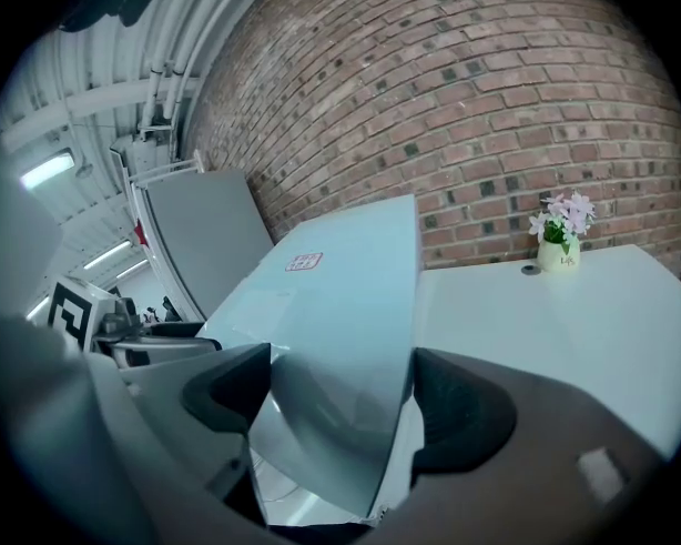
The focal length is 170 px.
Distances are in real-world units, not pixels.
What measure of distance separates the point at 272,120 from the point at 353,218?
818mm

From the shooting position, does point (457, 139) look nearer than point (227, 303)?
No

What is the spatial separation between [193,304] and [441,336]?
831mm

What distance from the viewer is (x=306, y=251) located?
6.13 inches

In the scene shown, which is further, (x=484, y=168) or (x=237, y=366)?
(x=484, y=168)

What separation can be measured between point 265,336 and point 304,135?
0.74m

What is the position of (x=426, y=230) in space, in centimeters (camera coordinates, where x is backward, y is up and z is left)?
(-50.8, 13.8, -28.3)

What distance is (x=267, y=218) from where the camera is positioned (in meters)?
0.91

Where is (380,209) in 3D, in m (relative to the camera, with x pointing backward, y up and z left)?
(-0.161, 0.064, -0.041)

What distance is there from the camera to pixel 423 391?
0.07m

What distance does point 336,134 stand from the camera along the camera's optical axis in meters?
0.49

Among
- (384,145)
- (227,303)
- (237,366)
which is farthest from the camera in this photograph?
(384,145)

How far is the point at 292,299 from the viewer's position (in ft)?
0.39

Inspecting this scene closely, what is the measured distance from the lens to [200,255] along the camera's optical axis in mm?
580

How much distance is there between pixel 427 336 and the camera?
32.5 centimetres

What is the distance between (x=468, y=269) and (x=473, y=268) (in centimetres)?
1.5

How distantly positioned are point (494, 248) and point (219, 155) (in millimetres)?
1609

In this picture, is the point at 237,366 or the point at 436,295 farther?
the point at 436,295

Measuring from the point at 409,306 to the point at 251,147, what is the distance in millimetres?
1063

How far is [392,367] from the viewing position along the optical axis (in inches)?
2.77

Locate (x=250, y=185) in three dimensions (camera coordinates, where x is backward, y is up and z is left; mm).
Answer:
(-856, 510, 538)

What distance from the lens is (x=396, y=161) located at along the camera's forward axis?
1.472 feet

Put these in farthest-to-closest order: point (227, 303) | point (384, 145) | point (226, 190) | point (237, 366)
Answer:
point (226, 190), point (384, 145), point (227, 303), point (237, 366)
